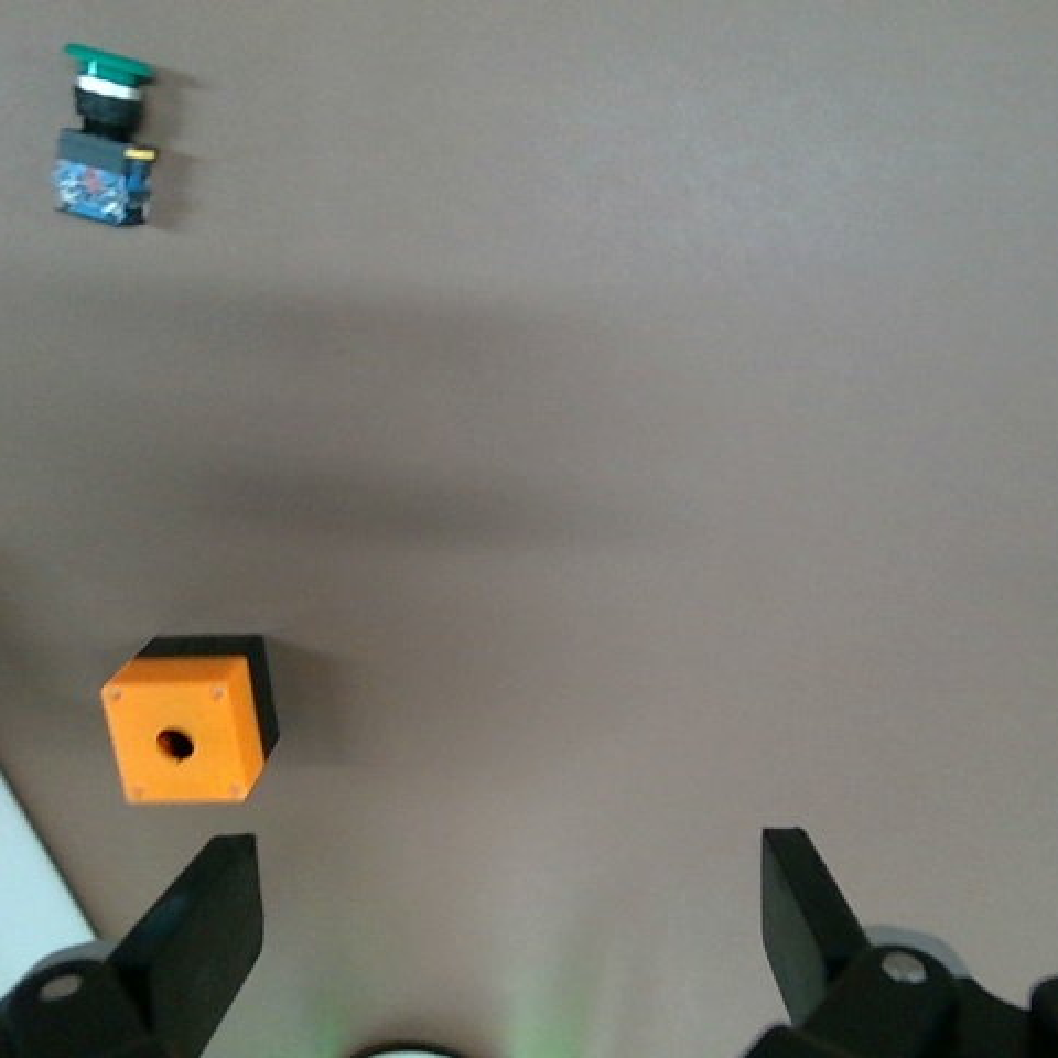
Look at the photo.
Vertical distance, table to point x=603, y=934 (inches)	0.0
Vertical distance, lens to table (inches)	18.9
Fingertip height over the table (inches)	13.6
